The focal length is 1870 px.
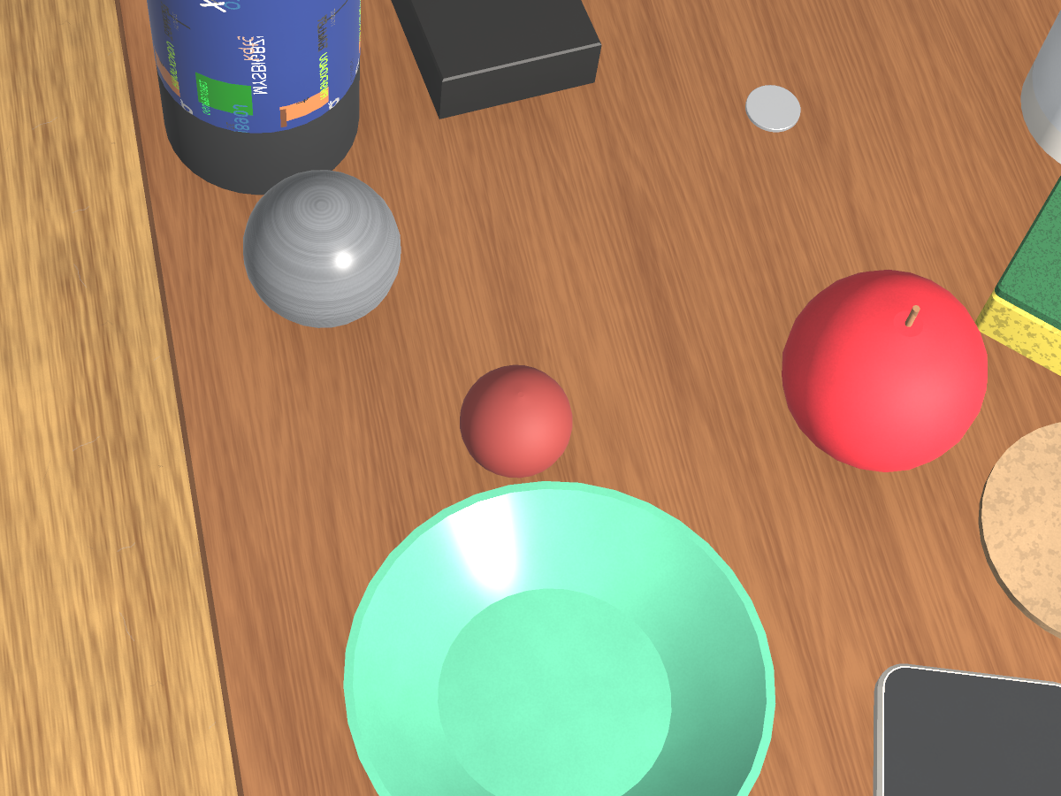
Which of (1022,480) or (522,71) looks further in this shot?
(522,71)

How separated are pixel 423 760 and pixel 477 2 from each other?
304 mm

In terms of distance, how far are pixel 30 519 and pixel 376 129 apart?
793 mm

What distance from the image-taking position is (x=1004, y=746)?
2.066ft

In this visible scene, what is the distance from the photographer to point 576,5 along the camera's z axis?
742 mm

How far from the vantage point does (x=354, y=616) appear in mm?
614

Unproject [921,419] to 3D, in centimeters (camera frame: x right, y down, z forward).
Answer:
(13.3, 0.7, 63.5)

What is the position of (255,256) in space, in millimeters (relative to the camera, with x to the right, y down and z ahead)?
(-97, -50, 657)

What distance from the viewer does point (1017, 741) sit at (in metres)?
0.63

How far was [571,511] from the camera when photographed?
25.35 inches

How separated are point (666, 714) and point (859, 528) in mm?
104

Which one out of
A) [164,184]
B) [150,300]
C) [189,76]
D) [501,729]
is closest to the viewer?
[501,729]

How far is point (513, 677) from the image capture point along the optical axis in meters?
0.63

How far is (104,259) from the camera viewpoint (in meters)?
1.55

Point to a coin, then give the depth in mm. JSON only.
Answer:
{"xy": [773, 108], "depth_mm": 756}

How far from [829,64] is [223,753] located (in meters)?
0.79

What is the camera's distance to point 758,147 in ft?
2.46

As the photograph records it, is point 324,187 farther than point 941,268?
No
